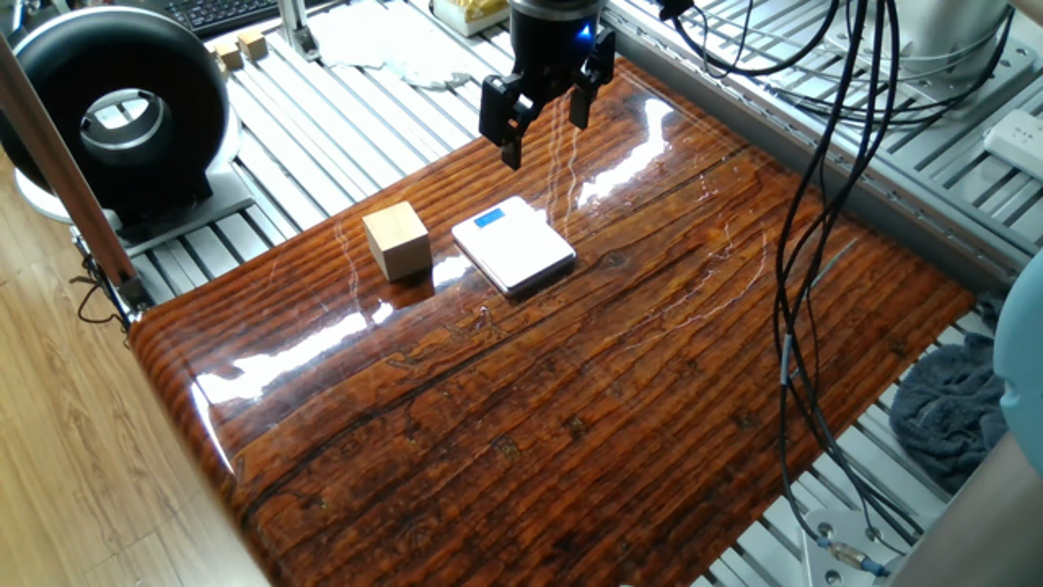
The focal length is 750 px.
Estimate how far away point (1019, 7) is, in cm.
36.7
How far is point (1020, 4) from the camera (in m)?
0.36
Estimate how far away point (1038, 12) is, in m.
0.35
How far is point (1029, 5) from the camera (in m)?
0.36
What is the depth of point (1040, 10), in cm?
35.3
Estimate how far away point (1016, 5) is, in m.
0.37
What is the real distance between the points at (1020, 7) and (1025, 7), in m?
0.005
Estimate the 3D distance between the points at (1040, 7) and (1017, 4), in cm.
1.7
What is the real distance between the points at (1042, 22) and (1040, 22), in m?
0.001
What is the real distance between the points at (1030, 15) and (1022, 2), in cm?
0.9
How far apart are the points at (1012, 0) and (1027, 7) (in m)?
0.01
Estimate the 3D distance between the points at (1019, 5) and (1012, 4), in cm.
0.5
